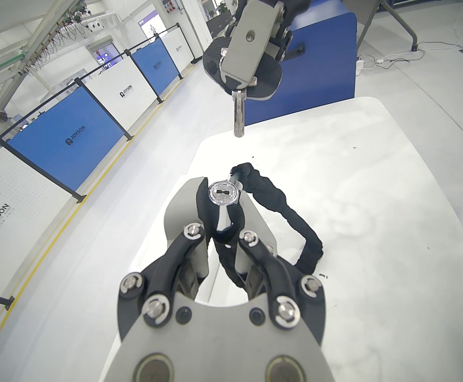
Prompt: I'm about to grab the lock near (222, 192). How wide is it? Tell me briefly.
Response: Roughly 1.8 centimetres.

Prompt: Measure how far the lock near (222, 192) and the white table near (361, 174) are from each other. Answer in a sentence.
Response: The distance is about 37.7 centimetres.

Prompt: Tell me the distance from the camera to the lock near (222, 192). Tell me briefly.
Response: Depth: 10.6 centimetres.

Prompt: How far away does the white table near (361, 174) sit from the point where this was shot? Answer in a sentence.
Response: That's 34.5 centimetres.

